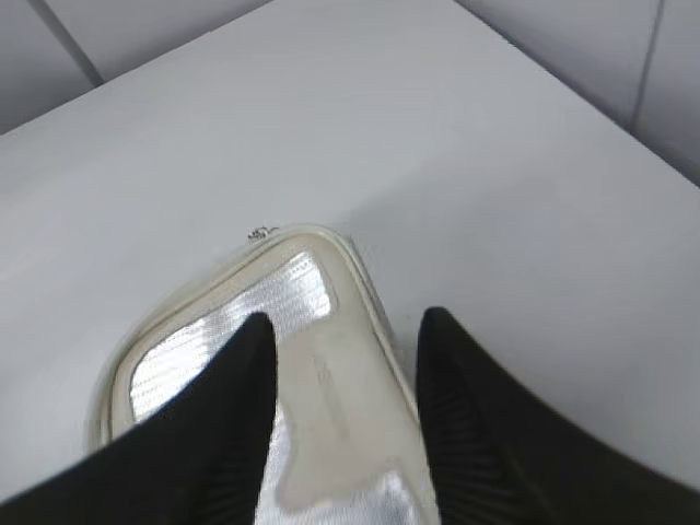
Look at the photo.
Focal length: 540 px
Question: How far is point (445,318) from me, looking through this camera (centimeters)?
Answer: ~11.0 centimeters

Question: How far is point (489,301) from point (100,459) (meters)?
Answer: ~0.312 meters

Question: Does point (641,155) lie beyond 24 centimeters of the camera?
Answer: Yes

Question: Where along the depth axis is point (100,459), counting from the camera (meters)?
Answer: ~0.068 meters

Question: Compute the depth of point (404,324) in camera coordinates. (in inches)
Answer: ~14.3 inches

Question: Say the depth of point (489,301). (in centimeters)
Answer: ~35.5 centimeters

